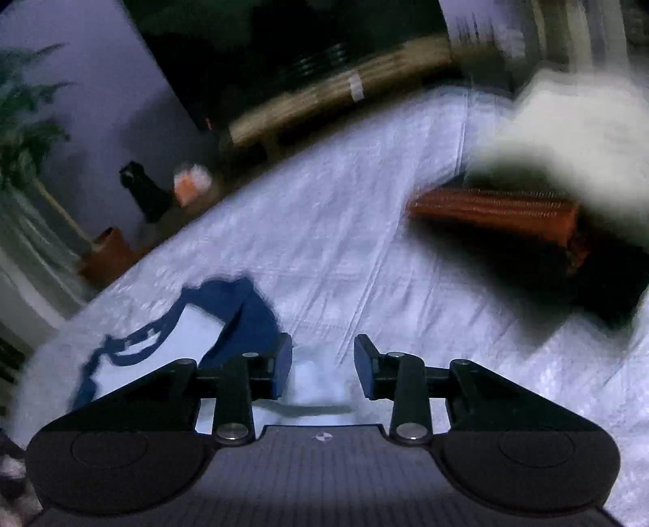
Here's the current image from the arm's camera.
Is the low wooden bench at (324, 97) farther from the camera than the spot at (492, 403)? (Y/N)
Y

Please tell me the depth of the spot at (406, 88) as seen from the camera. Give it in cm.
89.1

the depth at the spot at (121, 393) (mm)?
63

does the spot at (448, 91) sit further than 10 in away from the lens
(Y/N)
Y

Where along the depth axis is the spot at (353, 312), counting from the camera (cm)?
23.7

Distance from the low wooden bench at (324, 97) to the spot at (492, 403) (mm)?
927

